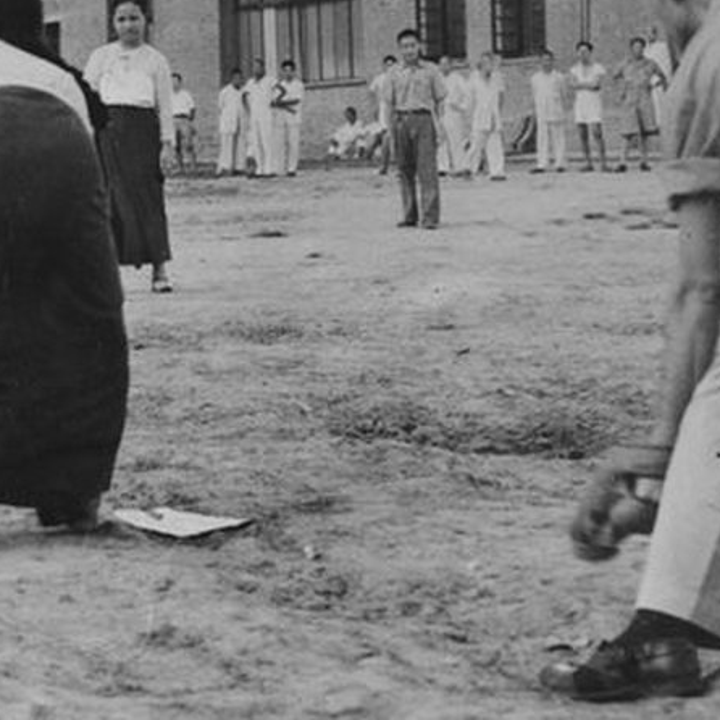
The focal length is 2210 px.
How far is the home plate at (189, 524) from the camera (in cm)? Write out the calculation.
Edges: (110, 511), (245, 528)
Real size ≈ 36.9 cm
Size in pixels = √((245 − 110)² + (528 − 511)²) = 136 px
Depth = focal length × real size ÷ size in pixels = 2210 × 36.9 ÷ 136 = 599.6 cm
